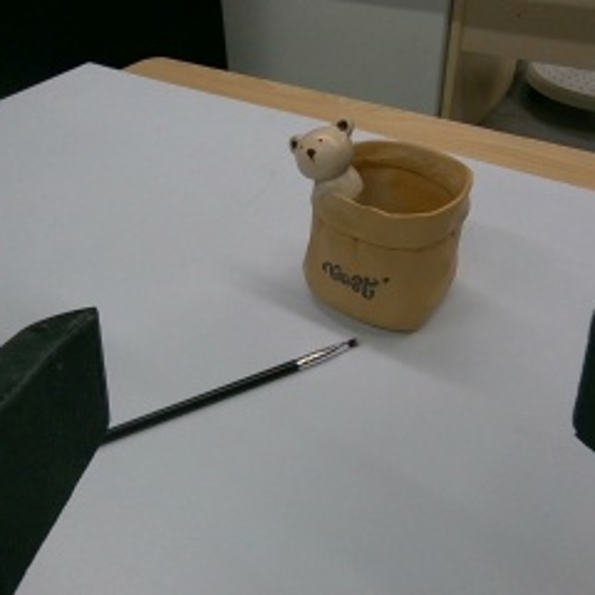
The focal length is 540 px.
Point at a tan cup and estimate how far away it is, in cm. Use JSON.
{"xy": [385, 234], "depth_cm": 24.7}
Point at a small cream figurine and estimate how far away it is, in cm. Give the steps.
Position in the image: (323, 147)
Edge pixels: (320, 128), (330, 194)
Span in the image = sqrt((330 - 320)**2 + (194 - 128)**2) = 67 px
Real span ~ 3.0 cm
Distance = focal length * real span / span in the image = 540 * 3.0 / 67 = 24.2 cm
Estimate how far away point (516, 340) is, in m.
0.282
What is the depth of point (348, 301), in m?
0.286
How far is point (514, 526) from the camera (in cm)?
21.1
